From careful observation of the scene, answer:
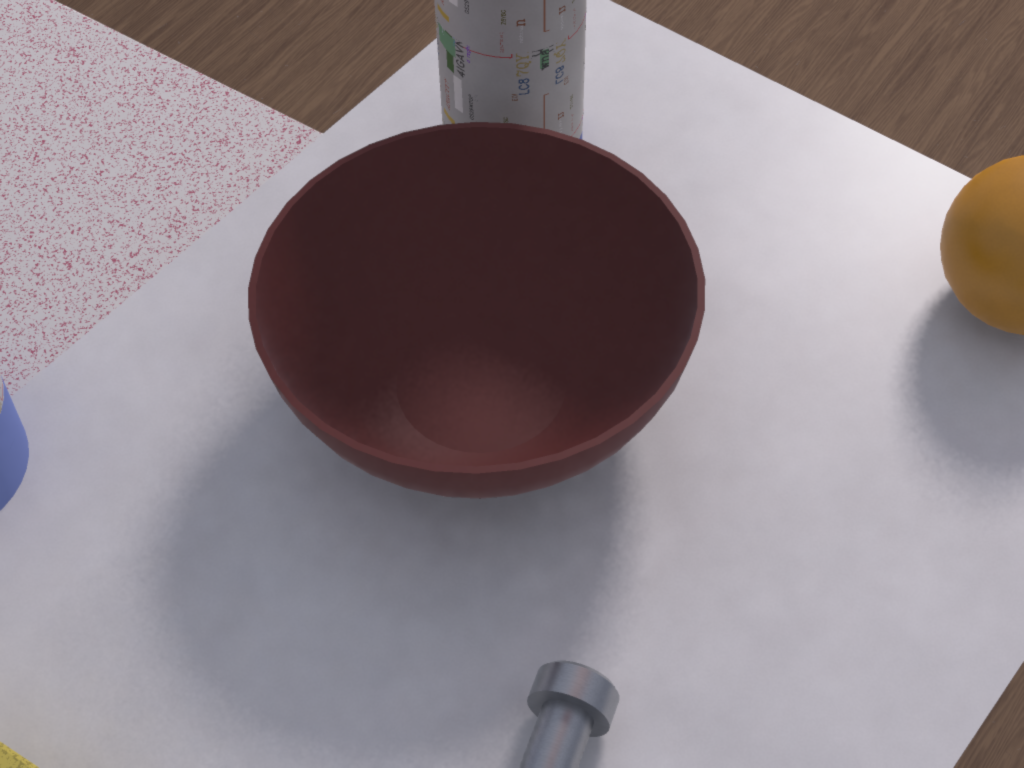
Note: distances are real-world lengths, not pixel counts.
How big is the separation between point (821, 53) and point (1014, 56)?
0.217 meters

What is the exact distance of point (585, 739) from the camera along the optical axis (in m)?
0.575

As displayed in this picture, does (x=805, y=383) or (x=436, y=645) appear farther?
(x=805, y=383)

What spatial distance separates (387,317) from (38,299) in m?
0.157

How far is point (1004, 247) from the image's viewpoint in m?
0.657

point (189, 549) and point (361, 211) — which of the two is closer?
point (189, 549)

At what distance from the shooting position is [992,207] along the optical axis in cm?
66.3

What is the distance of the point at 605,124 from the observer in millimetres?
783

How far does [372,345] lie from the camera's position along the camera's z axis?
69.5 cm

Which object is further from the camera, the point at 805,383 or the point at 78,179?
the point at 78,179

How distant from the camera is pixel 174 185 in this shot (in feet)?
2.507

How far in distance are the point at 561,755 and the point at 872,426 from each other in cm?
20.4

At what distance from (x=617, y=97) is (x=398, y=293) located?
0.166 m

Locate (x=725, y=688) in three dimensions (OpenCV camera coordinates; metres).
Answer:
(0.079, 0.112, 0.607)

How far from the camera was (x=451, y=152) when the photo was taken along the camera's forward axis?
694 mm

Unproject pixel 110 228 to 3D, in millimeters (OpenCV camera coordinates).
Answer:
(-183, -71, 748)

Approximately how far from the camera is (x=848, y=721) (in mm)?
598
